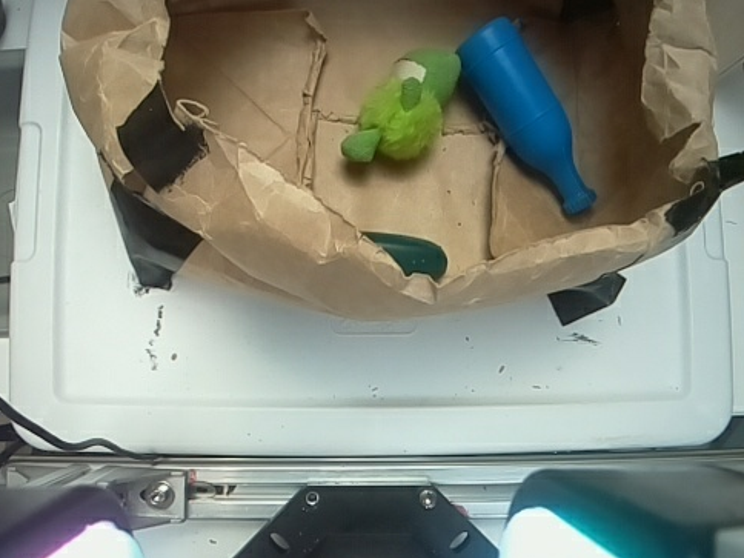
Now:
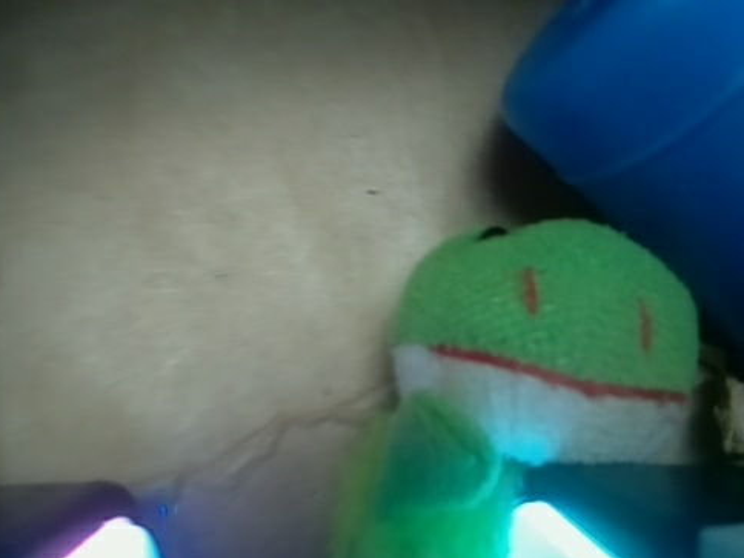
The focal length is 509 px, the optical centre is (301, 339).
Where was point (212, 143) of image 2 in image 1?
[389, 45]
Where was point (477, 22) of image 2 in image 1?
[466, 36]
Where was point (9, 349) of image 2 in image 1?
[325, 75]
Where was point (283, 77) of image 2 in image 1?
[412, 35]
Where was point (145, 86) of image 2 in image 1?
[377, 26]
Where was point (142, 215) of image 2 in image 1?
[366, 56]
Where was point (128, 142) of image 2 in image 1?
[369, 38]
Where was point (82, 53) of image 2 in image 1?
[365, 12]
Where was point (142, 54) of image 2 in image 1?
[379, 18]
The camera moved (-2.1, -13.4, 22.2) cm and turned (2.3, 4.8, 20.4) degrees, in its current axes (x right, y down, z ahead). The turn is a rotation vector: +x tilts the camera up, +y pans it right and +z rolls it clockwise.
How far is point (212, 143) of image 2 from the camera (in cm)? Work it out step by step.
Match in image 1: (389, 45)
Lens distortion: too large to triangulate
Estimated depth ≈ 7.4 cm
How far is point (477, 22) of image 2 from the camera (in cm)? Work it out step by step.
Match in image 1: (466, 36)
Lens distortion: too large to triangulate
Estimated depth ≈ 7.6 cm
